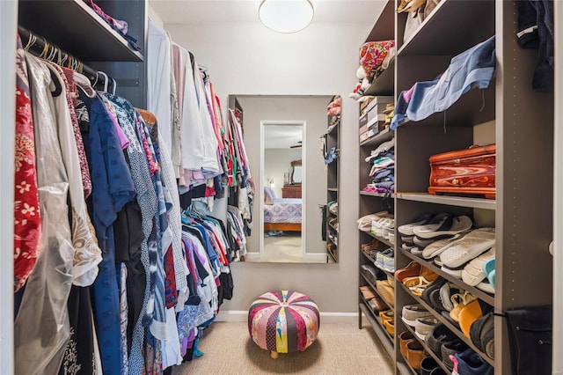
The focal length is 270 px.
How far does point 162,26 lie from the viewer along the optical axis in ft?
7.09

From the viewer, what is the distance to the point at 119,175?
77 cm

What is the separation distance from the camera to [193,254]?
4.64 ft

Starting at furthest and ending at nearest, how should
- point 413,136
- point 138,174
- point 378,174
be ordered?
point 378,174 > point 413,136 > point 138,174

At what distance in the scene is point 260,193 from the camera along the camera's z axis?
7.20ft

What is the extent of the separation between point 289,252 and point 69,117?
1762 mm

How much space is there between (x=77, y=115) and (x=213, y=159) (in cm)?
62

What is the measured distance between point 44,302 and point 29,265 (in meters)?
0.13

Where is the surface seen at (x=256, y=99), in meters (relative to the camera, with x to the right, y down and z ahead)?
(-0.20, -0.70, 2.16)

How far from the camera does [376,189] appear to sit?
1806 millimetres

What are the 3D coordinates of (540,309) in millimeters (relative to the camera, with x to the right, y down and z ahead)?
(733, 345, 766)

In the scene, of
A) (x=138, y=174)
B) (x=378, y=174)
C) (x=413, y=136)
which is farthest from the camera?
(x=378, y=174)

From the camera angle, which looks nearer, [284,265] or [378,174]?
[378,174]

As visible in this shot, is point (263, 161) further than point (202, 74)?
Yes

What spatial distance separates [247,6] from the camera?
1.97 meters

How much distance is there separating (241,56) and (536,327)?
7.40ft

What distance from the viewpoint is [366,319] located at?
83.5 inches

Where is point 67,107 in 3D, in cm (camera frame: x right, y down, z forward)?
(-54, -20, 68)

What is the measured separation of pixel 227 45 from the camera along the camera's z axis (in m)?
2.17

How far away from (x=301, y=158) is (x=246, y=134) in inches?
18.8

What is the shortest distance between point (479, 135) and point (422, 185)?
1.21ft

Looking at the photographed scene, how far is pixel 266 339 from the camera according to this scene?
163 cm

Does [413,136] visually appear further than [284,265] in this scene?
No
